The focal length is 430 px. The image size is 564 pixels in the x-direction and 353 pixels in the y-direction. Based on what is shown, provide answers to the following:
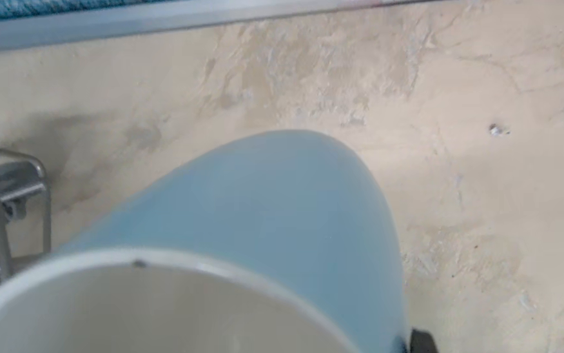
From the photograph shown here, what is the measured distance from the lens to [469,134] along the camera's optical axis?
28.7 cm

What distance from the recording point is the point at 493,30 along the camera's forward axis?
29.1 centimetres

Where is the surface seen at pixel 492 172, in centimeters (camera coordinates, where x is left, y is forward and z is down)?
(-14.7, 28.2, -0.1)

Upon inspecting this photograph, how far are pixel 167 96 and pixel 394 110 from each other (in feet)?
0.51

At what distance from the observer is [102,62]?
33.0 cm

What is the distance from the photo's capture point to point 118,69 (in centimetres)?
32.7

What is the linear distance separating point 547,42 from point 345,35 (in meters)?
0.15

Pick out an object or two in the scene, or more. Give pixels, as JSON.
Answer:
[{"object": "light-blue mug", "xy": [249, 219]}]

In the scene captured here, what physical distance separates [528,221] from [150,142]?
0.26 meters

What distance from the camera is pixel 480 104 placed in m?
0.29

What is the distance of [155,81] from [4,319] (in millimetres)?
243

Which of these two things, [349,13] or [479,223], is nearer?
[479,223]

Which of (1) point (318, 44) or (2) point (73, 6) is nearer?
(1) point (318, 44)

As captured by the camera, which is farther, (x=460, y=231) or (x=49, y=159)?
(x=49, y=159)

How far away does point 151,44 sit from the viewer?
12.85 inches

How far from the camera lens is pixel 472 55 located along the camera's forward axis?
29.1 centimetres

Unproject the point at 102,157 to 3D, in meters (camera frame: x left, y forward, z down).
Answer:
(0.111, 0.322, -0.015)

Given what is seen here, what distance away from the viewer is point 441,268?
282 millimetres
